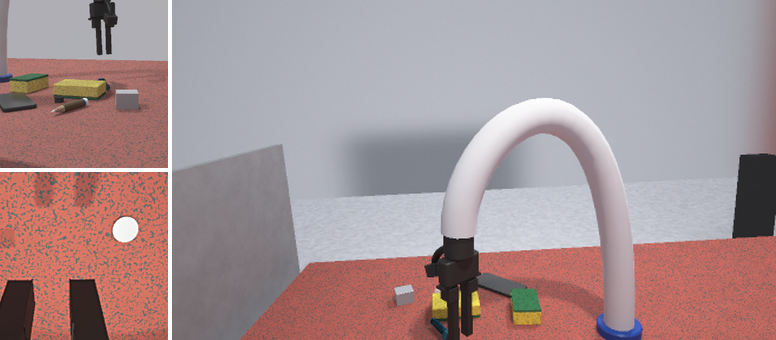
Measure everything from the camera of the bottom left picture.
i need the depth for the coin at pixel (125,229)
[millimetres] 181 mm from the camera.
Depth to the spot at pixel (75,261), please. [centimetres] 19.4 cm.
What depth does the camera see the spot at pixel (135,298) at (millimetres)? About 218 mm from the camera.
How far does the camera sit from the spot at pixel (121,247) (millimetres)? It's roughly 191 mm from the lens.
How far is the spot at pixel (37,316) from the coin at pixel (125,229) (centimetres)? That's roughly 12.6 cm.
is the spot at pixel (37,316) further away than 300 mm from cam no
